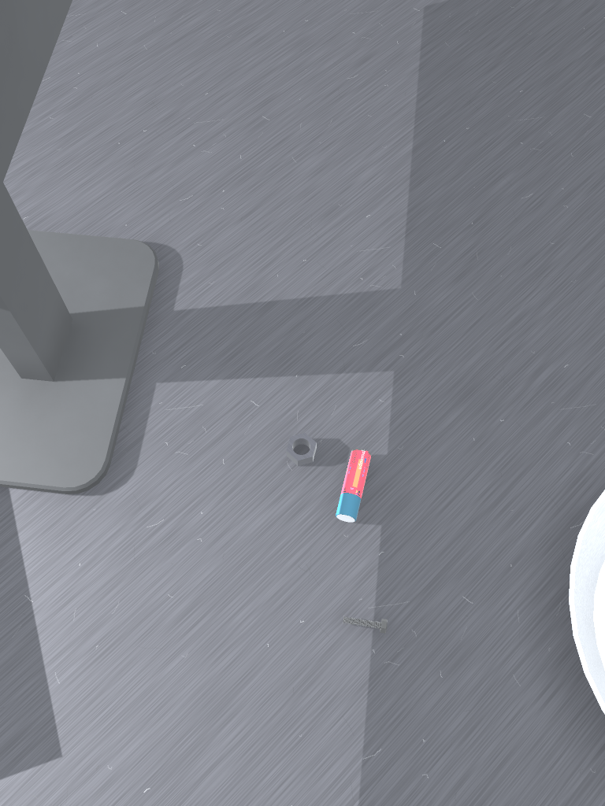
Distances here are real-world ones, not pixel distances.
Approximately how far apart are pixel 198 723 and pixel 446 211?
1.447 feet

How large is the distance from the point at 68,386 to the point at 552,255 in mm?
395

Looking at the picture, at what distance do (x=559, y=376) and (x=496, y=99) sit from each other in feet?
0.947

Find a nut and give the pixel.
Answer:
(298,441)

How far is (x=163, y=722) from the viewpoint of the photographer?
0.489m

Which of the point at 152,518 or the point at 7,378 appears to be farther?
the point at 7,378

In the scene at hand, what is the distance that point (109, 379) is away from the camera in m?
0.587

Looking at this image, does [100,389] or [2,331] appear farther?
[100,389]

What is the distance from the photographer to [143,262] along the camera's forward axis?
0.635m

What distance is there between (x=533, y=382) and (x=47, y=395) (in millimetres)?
360

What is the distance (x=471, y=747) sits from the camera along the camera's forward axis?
479mm

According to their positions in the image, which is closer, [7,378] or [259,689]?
[259,689]

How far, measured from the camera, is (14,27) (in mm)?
526

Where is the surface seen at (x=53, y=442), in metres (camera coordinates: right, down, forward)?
(-0.177, 0.028, 0.564)

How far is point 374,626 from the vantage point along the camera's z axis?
508 millimetres

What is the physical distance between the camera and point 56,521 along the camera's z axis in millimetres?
548

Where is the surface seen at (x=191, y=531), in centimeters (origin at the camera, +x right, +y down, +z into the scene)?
(-7.6, 8.8, 54.3)

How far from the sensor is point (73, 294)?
24.47 inches
